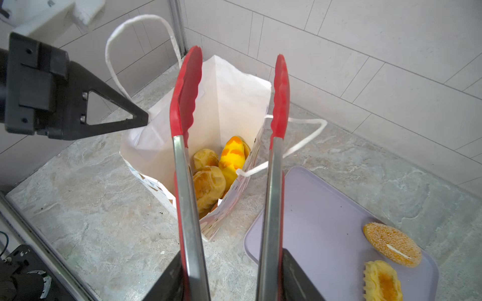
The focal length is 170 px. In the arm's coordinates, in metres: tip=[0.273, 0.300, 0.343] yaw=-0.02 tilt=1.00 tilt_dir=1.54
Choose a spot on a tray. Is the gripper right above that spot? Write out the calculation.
Tray: pixel (312, 208)
Where the gripper would land: (229, 266)
Gap right in the image ≈ 0.217 m
Gap up in the image ≈ 0.118 m
Image right, in the arm's axes = (cos(yaw), sin(yaw)) = (cos(-0.02), sin(-0.02)) = (1.000, -0.020)
Image up, in the arm's axes = (-sin(yaw), cos(yaw)) = (0.020, 1.000)
Move = gap right × image right + gap up × image up = 0.217 × (1.000, -0.020) + 0.118 × (0.020, 1.000) = (0.219, 0.114) m
Target = tip + move = (0.273, 0.300) + (0.219, 0.114) = (0.492, 0.414) m
Length of the move = √(0.219² + 0.114²) = 0.247 m
Lined up (within 0.02 m)? 0.247 ≥ 0.02, so no
